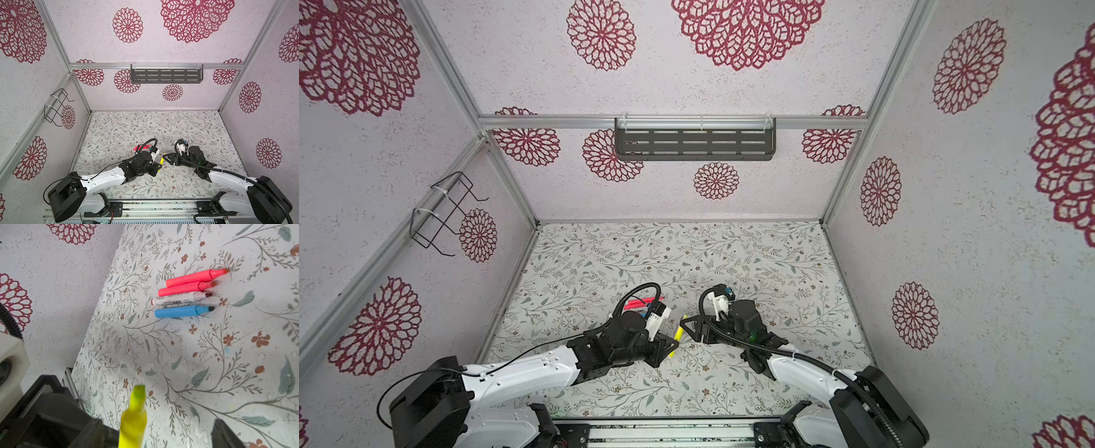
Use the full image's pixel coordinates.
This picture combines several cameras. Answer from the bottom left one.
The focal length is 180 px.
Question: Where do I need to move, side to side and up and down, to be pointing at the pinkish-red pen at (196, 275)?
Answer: 6 centimeters right; 4 centimeters up

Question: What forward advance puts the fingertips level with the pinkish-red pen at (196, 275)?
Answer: 21 centimeters

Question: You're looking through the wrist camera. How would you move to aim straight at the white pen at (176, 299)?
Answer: 3 centimeters right; 0 centimeters up

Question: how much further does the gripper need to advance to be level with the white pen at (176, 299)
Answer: 21 centimeters

